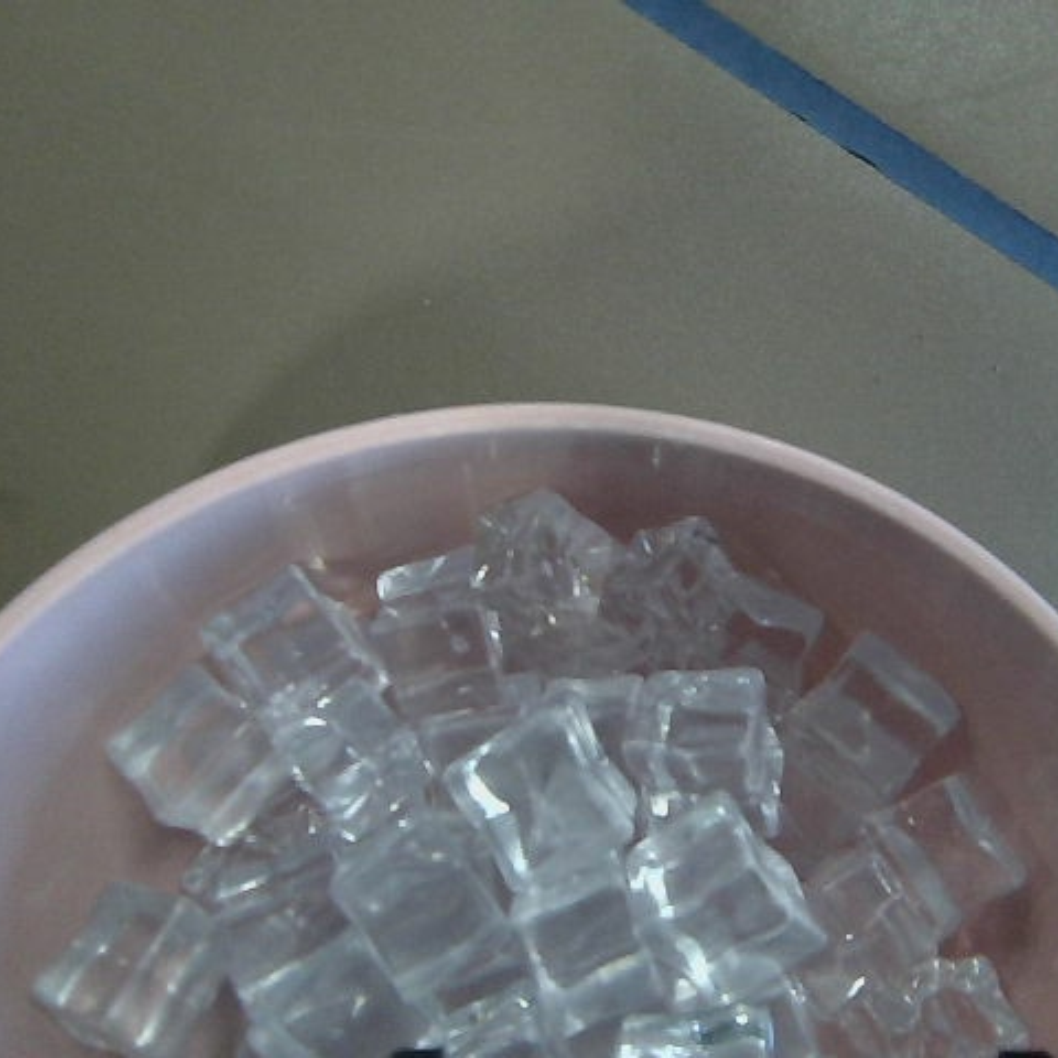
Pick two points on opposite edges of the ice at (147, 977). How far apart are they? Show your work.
Real size: about 2.6 cm
Endpoints: (75, 938), (204, 1008)
Apparent size = sqrt((204 - 75)^2 + (1008 - 938)^2) = 147 px
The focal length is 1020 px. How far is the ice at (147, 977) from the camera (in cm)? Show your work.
Depth = focal length * real size / apparent size = 1020 * 2.6 / 147 = 18.0 cm
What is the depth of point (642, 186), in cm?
22.9
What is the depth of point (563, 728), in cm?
17.0
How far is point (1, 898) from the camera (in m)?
0.163
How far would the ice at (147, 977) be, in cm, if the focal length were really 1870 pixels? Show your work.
Depth = focal length * real size / apparent size = 1870 * 2.6 / 147 = 33.1 cm
